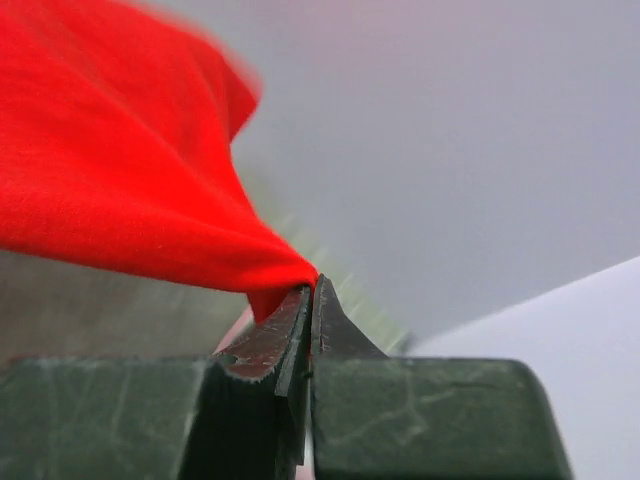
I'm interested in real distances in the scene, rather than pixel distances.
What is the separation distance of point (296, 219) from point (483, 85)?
0.367 metres

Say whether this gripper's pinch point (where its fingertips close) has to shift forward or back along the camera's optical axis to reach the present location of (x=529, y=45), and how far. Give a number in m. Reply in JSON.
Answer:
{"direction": "forward", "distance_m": 0.301}

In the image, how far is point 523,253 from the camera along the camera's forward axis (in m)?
0.602

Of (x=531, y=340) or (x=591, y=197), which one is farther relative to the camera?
(x=531, y=340)

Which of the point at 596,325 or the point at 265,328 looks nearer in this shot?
the point at 265,328

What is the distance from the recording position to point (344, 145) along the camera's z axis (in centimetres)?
63.5

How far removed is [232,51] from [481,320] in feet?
2.012

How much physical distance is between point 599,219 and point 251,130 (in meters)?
0.558

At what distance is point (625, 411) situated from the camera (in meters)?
0.393

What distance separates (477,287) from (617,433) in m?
0.314

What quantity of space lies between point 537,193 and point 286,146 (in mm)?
402

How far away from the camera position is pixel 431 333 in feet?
2.554

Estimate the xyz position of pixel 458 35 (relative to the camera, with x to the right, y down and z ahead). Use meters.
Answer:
(0.160, -0.247, 0.476)

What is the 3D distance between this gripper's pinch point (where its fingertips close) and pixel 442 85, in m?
0.457

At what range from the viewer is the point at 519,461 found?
0.029 metres

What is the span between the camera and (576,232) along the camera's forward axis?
548 millimetres

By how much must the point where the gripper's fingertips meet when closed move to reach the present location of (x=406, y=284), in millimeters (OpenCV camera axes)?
(155, 70, 598)

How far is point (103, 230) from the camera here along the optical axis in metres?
0.122

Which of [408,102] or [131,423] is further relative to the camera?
[408,102]

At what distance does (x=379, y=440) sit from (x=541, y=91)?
0.545 m

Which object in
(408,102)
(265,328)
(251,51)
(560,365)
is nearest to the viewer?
(265,328)

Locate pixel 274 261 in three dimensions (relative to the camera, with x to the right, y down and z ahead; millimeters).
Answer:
(-19, 8, 140)

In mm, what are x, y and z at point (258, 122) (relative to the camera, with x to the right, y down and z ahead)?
(-120, -201, 684)

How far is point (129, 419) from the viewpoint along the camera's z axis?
31 mm

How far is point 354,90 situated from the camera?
0.575 metres

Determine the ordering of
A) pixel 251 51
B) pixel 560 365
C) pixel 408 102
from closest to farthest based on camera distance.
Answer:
pixel 560 365 → pixel 408 102 → pixel 251 51

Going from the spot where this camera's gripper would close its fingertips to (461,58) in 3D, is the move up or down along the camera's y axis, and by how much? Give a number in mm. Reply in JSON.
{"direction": "up", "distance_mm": 243}
